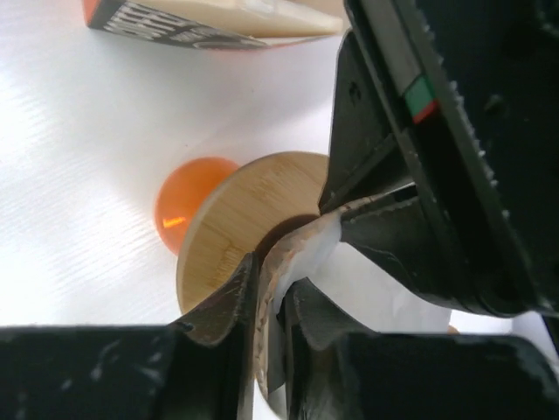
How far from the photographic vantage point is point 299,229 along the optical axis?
149mm

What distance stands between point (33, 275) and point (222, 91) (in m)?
0.192

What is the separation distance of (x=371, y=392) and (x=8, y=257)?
273 mm

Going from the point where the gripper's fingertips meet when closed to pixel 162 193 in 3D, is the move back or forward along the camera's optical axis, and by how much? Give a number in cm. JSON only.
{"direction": "forward", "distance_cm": 11.6}

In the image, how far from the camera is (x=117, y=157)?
24.5 centimetres

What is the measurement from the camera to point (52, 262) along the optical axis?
24.1 centimetres

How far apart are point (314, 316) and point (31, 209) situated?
229 millimetres

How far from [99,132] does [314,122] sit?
18.4 centimetres

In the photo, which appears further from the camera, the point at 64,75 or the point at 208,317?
the point at 64,75

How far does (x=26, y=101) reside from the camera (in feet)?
0.690

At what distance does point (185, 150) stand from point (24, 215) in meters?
0.117

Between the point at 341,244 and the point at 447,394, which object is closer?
the point at 447,394

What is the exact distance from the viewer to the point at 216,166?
28.0cm

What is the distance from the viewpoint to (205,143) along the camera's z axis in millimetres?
275

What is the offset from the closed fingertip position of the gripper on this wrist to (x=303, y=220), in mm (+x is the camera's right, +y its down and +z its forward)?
(15, -17, 10)

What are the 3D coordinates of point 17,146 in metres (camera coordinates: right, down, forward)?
(-0.166, -0.042, 0.214)

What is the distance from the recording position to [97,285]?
261 millimetres

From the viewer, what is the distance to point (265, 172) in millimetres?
149

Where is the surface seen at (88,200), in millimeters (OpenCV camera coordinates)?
(-136, -9, 243)

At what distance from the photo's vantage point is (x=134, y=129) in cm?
24.6

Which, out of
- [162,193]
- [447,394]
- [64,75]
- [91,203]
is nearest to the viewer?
[447,394]

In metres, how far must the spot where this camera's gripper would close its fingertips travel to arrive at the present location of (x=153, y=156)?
0.155

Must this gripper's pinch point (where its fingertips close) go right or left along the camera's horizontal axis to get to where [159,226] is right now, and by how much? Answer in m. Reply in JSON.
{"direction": "left", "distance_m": 0.090}

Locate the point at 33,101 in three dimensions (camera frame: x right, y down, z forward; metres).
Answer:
(-0.154, -0.070, 0.212)

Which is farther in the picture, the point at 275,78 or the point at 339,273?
the point at 275,78

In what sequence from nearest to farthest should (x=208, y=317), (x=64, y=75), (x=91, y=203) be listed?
(x=208, y=317)
(x=64, y=75)
(x=91, y=203)
